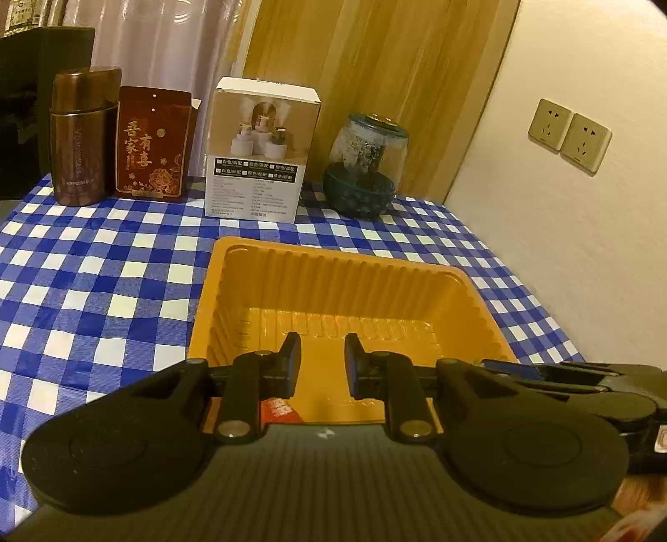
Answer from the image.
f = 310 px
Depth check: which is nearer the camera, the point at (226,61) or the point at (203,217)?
the point at (203,217)
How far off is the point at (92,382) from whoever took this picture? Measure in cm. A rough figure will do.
18 centimetres
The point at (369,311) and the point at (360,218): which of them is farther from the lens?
the point at (360,218)
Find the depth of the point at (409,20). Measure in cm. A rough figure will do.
42 centimetres
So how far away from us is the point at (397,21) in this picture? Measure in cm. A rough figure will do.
42 centimetres
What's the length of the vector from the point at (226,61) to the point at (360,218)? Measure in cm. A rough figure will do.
96 centimetres
